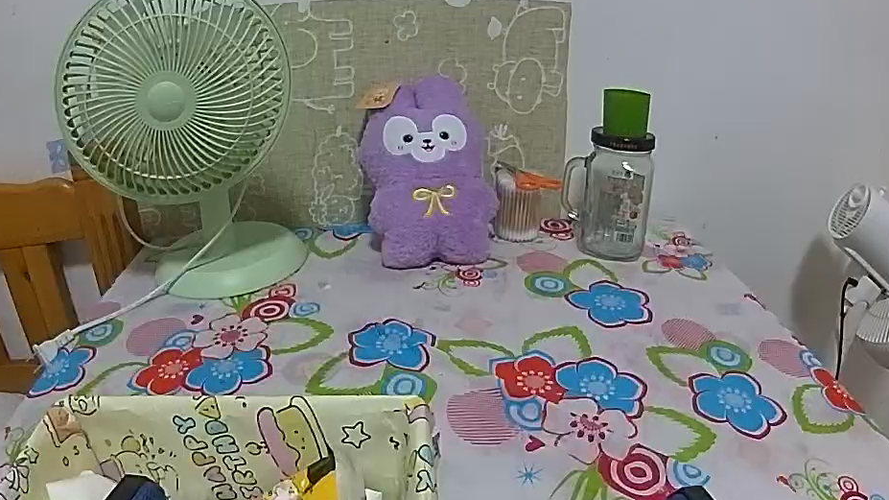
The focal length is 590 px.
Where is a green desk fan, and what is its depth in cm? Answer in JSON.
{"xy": [175, 68], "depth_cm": 43.5}
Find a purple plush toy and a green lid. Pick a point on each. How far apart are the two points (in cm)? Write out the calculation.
Purple plush toy: pixel (421, 146), depth ≈ 61.6 cm
Green lid: pixel (623, 103), depth ≈ 56.7 cm
Offset across the image ≈ 21.8 cm
Depth offset = 61.6 - 56.7 = 4.9 cm
Straight-line distance = √(offset across the image² + depth offset²) = √(21.8² + 4.9²) = 22.3 cm
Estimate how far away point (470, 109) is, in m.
0.653
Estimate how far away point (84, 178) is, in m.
0.654
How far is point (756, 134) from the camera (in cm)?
71.8
